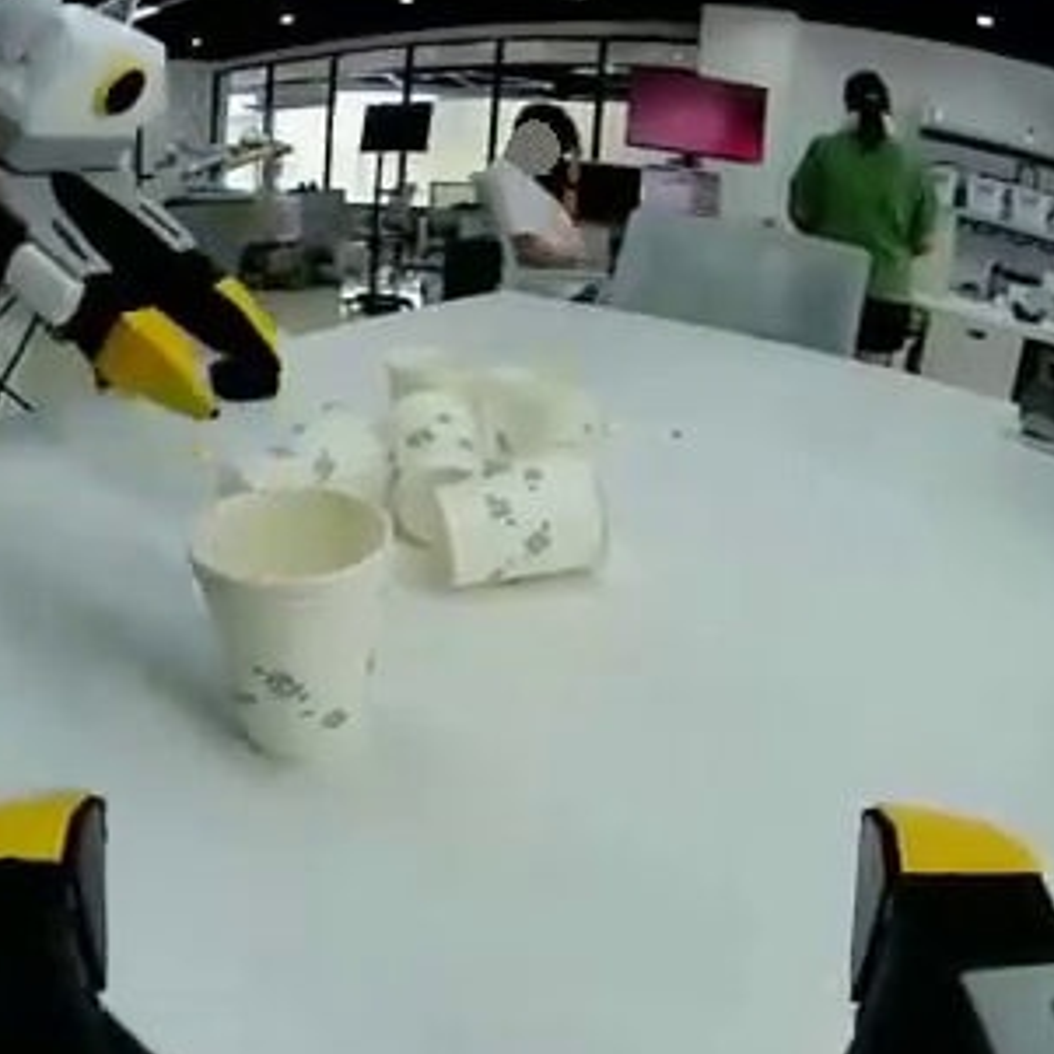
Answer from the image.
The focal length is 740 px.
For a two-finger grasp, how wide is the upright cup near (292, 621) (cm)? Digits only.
5.7
